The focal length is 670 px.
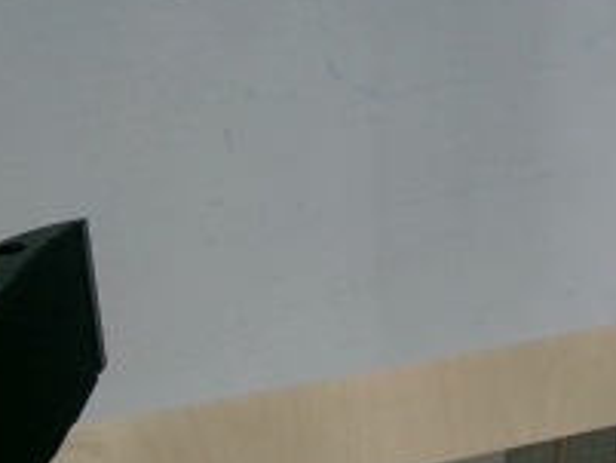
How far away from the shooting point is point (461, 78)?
39.1 centimetres

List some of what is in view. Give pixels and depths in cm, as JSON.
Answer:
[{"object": "sheet", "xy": [298, 111], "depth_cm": 38.8}]

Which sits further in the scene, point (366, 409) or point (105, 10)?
point (366, 409)

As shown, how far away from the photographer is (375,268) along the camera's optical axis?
0.437 metres

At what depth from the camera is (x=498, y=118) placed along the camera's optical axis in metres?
0.404

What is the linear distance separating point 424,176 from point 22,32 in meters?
0.243

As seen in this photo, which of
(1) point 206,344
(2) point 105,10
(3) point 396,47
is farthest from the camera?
(1) point 206,344

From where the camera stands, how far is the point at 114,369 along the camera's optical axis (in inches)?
17.50

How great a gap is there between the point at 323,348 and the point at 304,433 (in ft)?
0.292

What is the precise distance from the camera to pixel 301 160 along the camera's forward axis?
0.400 m

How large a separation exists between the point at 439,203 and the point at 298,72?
0.407ft

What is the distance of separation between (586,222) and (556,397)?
6.25 inches

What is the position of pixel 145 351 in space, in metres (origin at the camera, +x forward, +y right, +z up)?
(0.441, -0.105, -0.077)

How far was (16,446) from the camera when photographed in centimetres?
7.8

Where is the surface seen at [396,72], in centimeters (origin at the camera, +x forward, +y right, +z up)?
(38.5, 5.2, 9.3)

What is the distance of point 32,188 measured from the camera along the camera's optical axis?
0.388m

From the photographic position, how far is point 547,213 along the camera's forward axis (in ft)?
1.429

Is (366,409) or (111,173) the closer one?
(111,173)
